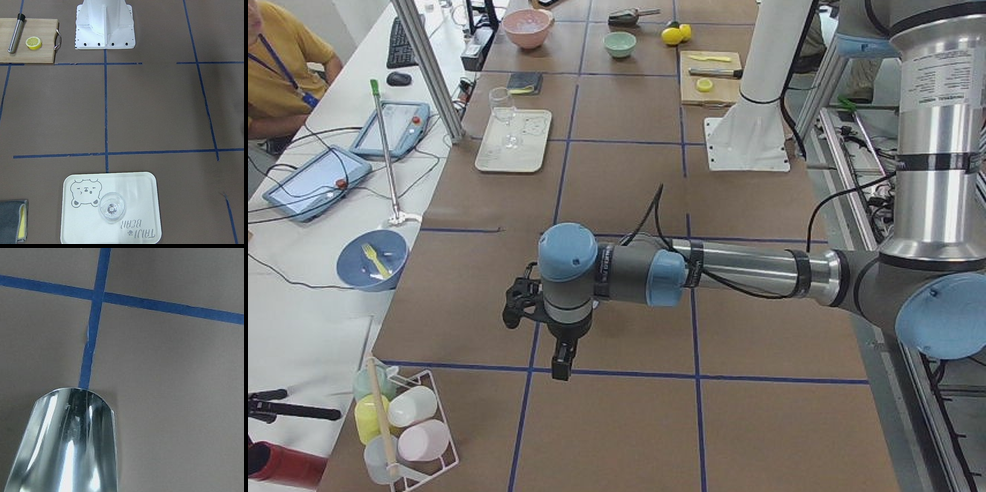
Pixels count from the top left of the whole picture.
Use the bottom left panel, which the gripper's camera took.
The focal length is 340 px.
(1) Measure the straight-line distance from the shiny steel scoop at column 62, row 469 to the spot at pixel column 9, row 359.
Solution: 11.3 centimetres.
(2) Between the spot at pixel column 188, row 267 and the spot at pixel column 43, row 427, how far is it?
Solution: 20.1 centimetres.
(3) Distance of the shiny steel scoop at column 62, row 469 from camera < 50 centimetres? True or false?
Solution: True.
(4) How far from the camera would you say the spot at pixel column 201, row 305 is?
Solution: 32.7 centimetres.
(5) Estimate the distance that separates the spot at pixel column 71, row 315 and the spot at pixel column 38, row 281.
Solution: 4.5 centimetres.
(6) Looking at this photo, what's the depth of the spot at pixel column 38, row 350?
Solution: 32.6 centimetres.
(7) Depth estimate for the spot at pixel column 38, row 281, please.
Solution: 32.1 centimetres.
